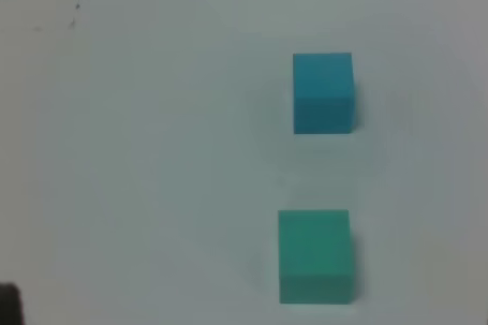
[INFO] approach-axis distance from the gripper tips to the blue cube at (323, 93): 260 mm.
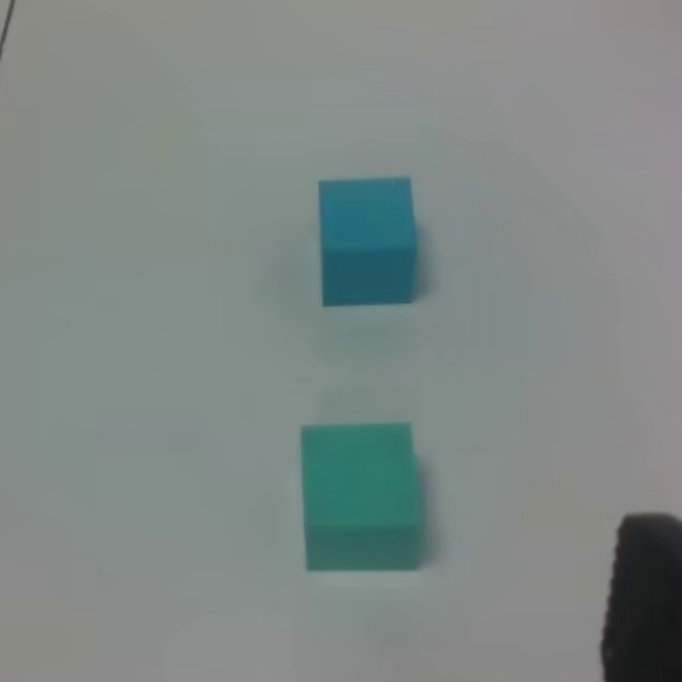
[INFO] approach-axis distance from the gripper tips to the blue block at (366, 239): 260 mm.
